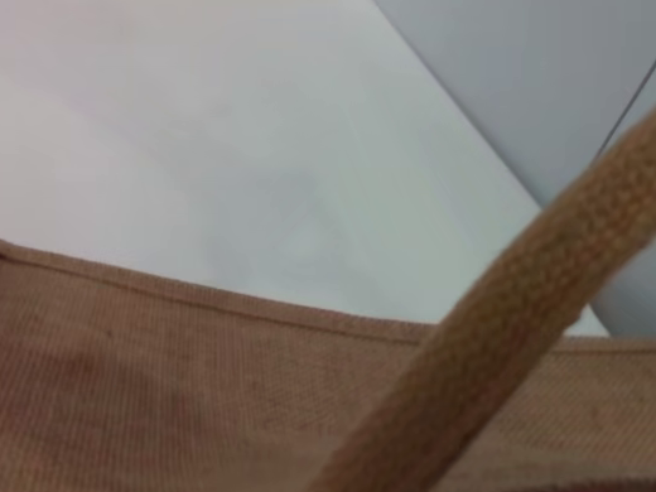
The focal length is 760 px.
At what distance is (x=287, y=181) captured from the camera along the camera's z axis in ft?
1.491

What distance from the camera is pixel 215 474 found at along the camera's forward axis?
28.6 centimetres

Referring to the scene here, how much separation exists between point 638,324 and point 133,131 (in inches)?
12.63

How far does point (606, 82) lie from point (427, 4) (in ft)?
0.678

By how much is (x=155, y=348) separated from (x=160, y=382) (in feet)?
0.061

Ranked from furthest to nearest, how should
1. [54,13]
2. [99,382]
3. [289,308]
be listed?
[54,13] > [289,308] > [99,382]

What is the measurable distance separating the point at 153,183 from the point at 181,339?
11.7 centimetres

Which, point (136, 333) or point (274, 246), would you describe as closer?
point (136, 333)

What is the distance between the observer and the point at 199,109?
0.487m

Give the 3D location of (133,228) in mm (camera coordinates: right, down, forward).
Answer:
(-98, -9, 387)

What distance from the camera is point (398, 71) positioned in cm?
61.0

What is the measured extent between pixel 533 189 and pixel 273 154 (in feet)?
0.602

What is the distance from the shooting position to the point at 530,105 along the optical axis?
520 millimetres

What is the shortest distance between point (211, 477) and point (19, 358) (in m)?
0.091

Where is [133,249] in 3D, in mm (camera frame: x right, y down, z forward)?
(-95, 1, 377)

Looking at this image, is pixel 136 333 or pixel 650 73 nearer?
pixel 136 333

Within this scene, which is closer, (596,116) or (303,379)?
(303,379)

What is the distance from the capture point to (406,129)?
543 millimetres

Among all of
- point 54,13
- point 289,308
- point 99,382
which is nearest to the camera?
point 99,382

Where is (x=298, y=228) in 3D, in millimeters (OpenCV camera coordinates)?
(-16, -9, 424)

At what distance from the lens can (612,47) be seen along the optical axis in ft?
1.493

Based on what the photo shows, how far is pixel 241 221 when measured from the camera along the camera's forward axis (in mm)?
416

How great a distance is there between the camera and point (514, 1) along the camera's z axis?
1.732ft
